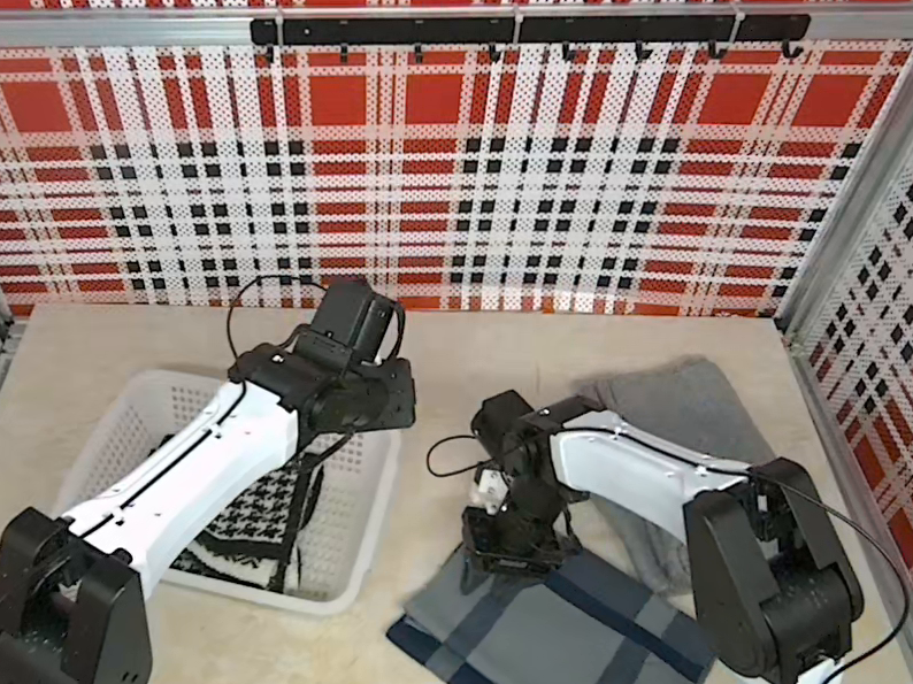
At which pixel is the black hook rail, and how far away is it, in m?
(495, 31), 0.900 m
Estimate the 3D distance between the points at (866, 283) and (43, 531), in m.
1.07
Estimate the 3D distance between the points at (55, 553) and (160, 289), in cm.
78.6
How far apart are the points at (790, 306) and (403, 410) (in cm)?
75.7
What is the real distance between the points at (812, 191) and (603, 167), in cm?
28.2
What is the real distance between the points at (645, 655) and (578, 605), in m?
0.09
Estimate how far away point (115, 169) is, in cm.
108.8
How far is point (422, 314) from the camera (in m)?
1.27
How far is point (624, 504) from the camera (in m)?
0.67
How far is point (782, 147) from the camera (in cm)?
106.6
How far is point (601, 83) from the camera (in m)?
1.00
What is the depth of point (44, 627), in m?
0.52
